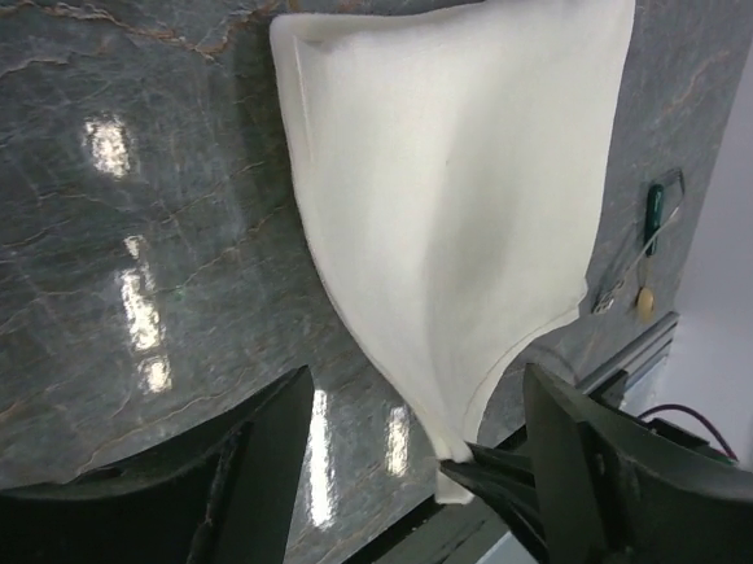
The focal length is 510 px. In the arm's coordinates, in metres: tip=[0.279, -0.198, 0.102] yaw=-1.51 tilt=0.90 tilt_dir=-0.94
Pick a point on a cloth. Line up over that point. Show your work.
Cloth: at (447, 130)
Going straight down, the gripper lands at: (251, 291)
Error right in the image ≈ 0.099 m
Error up in the image ≈ 0.056 m
Image right, in the arm's axes = (cos(yaw), sin(yaw)) = (cos(-1.51), sin(-1.51)) = (0.061, -0.998)
Image up, in the arm's axes = (-sin(yaw), cos(yaw)) = (0.998, 0.061)
Move = error right × image right + error up × image up = 0.099 × (0.061, -0.998) + 0.056 × (0.998, 0.061) = (0.062, -0.095) m
Goal = tip + move = (0.279, -0.198) + (0.062, -0.095) = (0.341, -0.293) m
Length of the move = √(0.062² + (-0.095)²) = 0.113 m
Lined up to begin with (within 0.02 m)? 0.113 ≥ 0.02, so no
